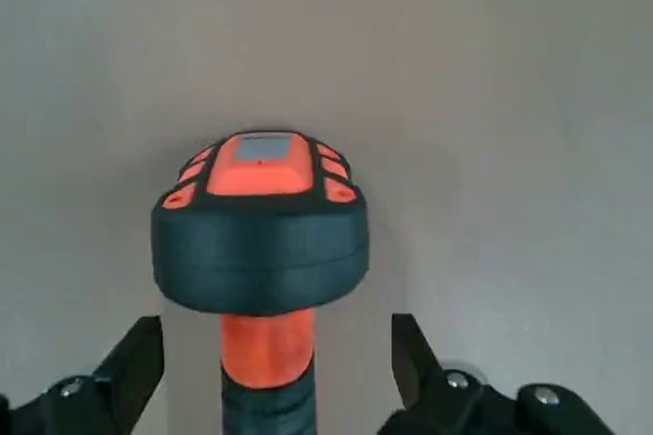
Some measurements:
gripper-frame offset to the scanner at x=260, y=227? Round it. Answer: 0 inches left, 2 inches up and 1 inch back to reach the scanner at x=260, y=227.
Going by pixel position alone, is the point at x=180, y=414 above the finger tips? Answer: No.
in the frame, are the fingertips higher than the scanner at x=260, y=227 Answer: No.
